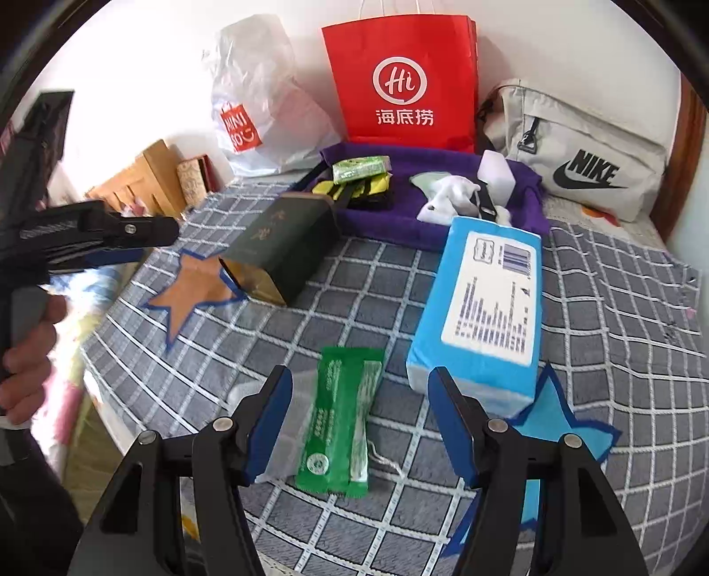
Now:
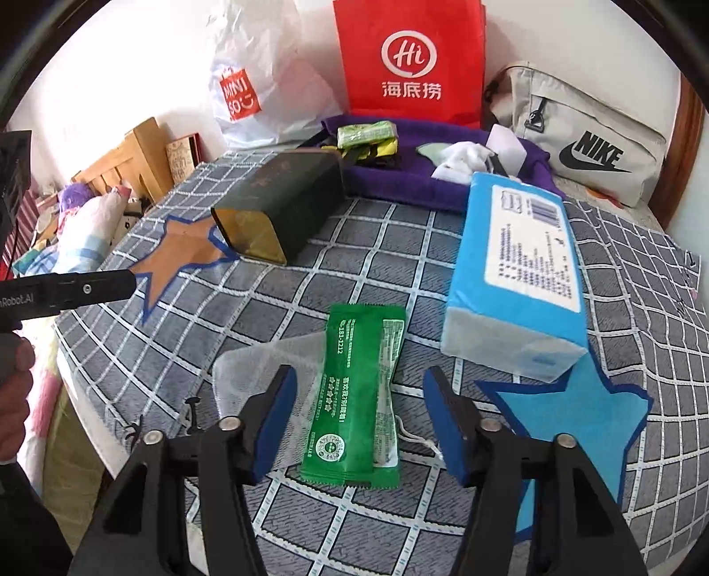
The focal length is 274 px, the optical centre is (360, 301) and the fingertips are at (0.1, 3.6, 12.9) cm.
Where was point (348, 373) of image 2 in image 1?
[334, 406]
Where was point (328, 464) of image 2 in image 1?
[315, 476]
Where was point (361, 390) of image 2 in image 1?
[343, 420]
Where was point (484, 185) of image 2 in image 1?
[460, 233]
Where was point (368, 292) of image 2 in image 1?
[355, 334]
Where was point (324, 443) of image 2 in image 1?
[313, 460]
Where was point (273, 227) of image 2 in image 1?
[271, 279]
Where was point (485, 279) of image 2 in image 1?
[442, 339]
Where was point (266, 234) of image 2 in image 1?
[267, 281]
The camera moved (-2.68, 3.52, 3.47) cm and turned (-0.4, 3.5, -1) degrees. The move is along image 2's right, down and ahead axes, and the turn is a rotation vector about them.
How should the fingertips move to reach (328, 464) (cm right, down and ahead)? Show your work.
Same point in image 1: (315, 476)
Lens distortion: too large to triangulate
Depth by eye ~ 13.1 cm
Right of the camera ~ -1.8 cm
Down from the camera ~ 9.0 cm
From the fingertips = (right, down, depth) - fingertips = (-1.8, 9.0, 13.1) - (0.1, 3.6, 12.9) = (-1.9, 5.4, 0.2) cm
Would the fingertips close on that exact spot? no
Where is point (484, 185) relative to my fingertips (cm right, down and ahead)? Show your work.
Same point in image 1: (460, 233)
Lens distortion: too large to triangulate
Depth by eye ~ 19.5 cm
Right of the camera ~ 10.2 cm
Down from the camera ~ -9.6 cm
From the fingertips = (right, down, depth) - fingertips = (10.2, -9.6, 19.5) - (0.1, 3.6, 12.9) = (10.1, -13.2, 6.6) cm
Would the fingertips close on that exact spot? no
